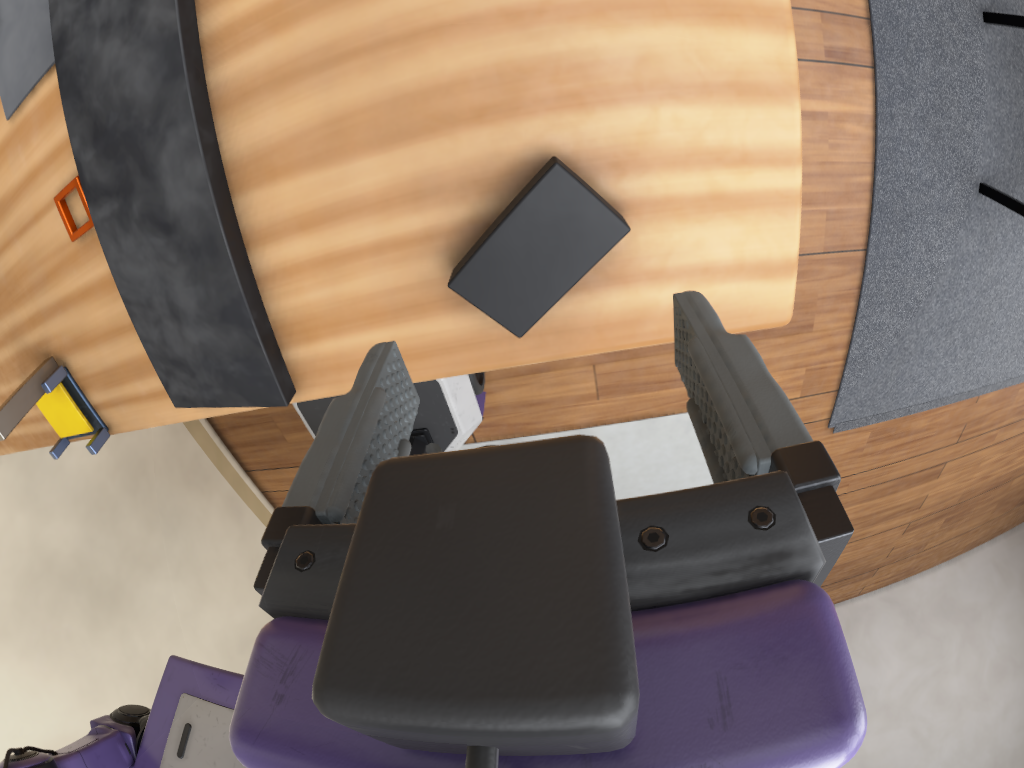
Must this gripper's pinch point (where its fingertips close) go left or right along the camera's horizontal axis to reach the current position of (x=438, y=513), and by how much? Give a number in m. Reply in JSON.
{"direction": "left", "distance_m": 0.017}

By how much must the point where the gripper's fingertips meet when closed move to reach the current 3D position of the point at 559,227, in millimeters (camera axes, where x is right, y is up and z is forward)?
(21, 85, 116)

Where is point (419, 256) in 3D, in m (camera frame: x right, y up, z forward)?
(-0.066, 0.091, 0.317)

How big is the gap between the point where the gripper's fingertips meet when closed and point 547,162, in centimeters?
17.2

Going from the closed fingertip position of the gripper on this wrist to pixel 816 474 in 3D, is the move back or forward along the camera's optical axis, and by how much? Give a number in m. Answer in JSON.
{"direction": "back", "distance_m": 0.084}

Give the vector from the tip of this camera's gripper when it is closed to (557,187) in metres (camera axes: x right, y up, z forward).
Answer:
(0.019, 0.106, 0.100)

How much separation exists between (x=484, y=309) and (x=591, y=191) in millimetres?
107

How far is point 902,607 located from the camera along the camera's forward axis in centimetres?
219.2

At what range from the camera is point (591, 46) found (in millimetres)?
225

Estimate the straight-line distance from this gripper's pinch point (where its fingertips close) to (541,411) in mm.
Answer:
1246

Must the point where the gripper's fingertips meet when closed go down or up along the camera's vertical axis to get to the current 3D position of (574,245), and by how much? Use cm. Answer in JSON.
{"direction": "up", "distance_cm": 7.6}

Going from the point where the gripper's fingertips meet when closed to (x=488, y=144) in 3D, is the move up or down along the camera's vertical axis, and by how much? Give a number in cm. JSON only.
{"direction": "up", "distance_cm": 14.2}

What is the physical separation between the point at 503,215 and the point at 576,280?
64 millimetres

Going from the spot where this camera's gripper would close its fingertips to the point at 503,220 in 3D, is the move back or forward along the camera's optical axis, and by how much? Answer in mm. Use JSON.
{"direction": "forward", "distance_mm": 115}

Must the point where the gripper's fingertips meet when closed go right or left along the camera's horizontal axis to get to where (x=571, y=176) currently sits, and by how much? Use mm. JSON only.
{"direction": "right", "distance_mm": 27}

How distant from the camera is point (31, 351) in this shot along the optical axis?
37.7cm

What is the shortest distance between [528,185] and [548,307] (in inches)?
3.27

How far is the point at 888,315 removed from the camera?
1.105 m

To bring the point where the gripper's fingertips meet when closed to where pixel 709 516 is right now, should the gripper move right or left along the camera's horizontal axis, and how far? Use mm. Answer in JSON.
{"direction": "right", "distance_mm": 22}

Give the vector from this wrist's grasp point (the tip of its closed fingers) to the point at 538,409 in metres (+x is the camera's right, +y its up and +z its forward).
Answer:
(0.072, -0.089, 1.235)
